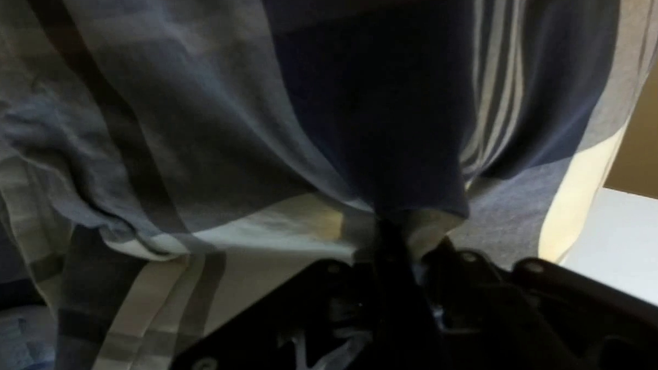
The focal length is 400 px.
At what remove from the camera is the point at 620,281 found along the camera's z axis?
97.9 cm

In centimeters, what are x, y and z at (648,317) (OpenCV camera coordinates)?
(7.8, 3.3, 9.6)

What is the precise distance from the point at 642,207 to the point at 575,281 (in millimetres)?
1088

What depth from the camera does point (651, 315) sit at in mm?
97

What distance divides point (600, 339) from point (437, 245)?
5.2 cm

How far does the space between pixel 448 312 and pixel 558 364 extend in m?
0.06

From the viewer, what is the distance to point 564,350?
79 mm

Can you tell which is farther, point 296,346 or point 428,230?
point 428,230

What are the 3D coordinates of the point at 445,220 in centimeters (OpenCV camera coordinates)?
(4.0, 1.2, 13.8)

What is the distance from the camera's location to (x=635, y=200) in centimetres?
96.3

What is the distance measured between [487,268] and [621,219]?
1094 millimetres

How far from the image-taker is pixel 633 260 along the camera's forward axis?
0.96 meters

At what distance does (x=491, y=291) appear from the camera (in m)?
0.10

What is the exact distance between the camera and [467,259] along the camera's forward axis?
0.13 metres

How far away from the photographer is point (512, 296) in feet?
0.33

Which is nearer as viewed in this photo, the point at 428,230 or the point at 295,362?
the point at 295,362

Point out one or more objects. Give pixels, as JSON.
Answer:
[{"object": "navy cloth", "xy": [388, 128]}]
